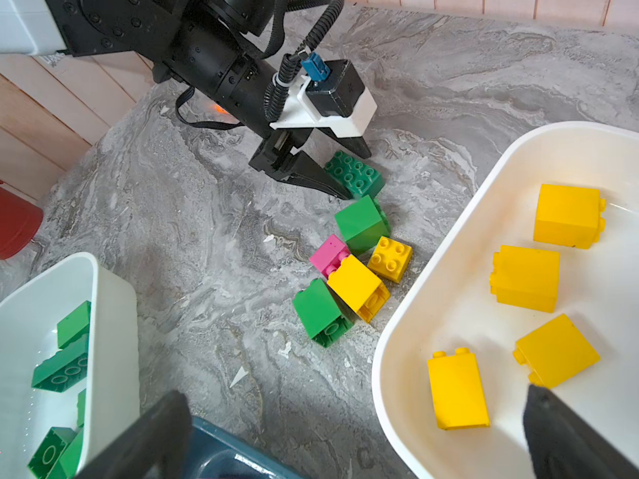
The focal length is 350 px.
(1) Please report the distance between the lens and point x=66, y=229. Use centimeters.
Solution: Relative to the camera, point x=66, y=229 sits at a depth of 56.8 cm.
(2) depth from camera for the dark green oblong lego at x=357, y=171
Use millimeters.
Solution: The dark green oblong lego at x=357, y=171 lies at roughly 355 mm from the camera.
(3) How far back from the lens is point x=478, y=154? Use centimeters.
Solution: Point x=478, y=154 has a depth from the camera of 32.6 cm.
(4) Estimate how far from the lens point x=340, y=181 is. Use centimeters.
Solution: In this image, the depth of point x=340, y=181 is roughly 36.1 cm.
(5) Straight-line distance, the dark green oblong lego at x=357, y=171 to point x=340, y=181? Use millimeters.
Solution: The distance from the dark green oblong lego at x=357, y=171 to point x=340, y=181 is 21 mm.
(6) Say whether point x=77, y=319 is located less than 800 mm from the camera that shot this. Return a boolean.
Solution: True
